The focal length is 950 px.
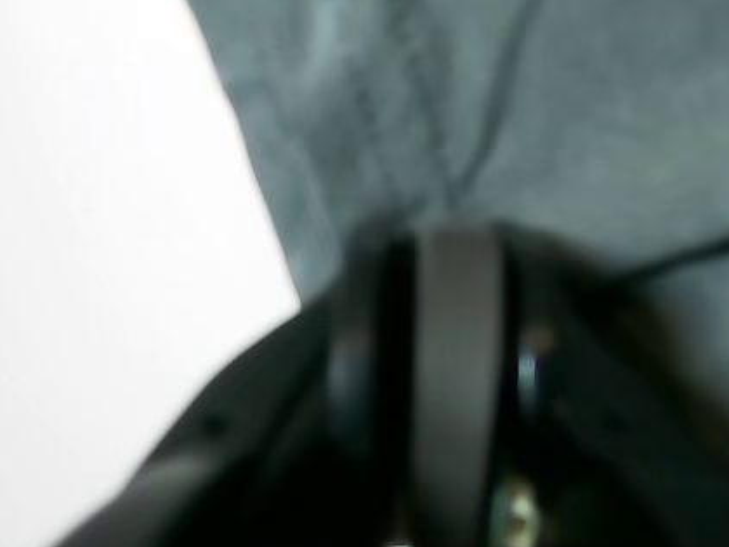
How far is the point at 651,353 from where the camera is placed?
0.12m

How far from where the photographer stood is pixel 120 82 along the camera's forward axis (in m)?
0.15

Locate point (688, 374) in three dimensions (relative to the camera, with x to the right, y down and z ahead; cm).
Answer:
(4.1, 1.3, 11.7)

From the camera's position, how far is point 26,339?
0.581 ft

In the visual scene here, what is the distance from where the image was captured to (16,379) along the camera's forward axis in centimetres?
18.1

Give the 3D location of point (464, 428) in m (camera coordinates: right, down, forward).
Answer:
(0.010, 0.016, 0.094)

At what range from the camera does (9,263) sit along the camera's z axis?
17.7cm

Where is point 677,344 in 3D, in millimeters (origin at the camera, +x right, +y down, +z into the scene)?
(40, 9, 117)

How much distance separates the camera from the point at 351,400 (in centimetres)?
9.2

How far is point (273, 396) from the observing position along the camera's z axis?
9.0 cm

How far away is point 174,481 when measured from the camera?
7.9 cm

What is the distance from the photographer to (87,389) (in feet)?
0.55
